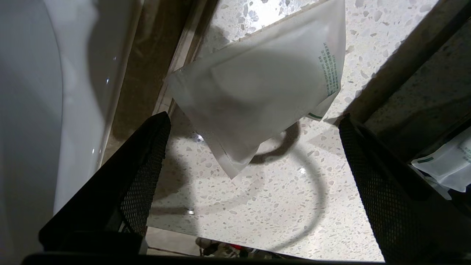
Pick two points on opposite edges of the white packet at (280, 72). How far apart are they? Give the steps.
Real size ≈ 9.2 cm
Edge pixels: (196, 129), (344, 29)
Size in pixels = √((344 - 196)² + (129 - 29)²) = 179 px
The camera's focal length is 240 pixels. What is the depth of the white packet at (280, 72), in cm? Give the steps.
Distance = focal length · real size / size in pixels = 240 · 9.2 / 179 = 12.3 cm
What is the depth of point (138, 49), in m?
0.36
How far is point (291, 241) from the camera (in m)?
0.24
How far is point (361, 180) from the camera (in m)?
0.10
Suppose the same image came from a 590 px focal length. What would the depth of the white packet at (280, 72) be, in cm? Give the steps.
Distance = focal length · real size / size in pixels = 590 · 9.2 / 179 = 30.3 cm
